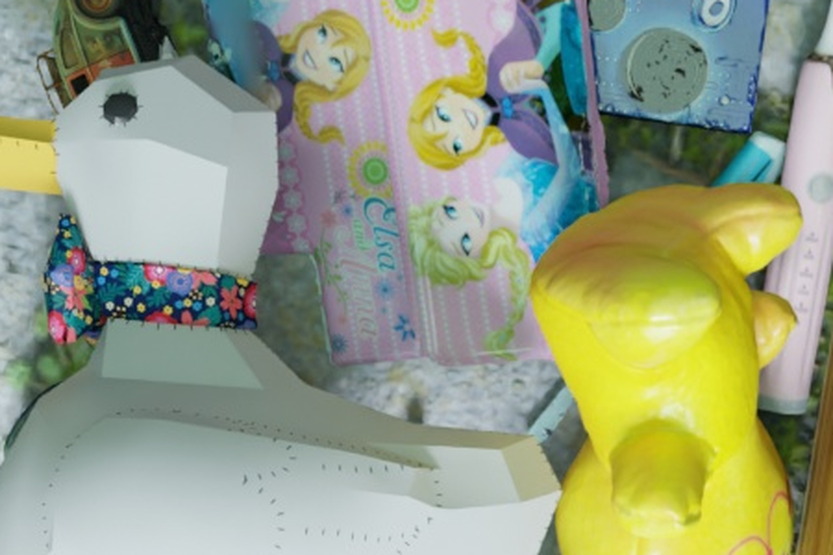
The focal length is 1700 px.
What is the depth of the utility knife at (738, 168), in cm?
70.5
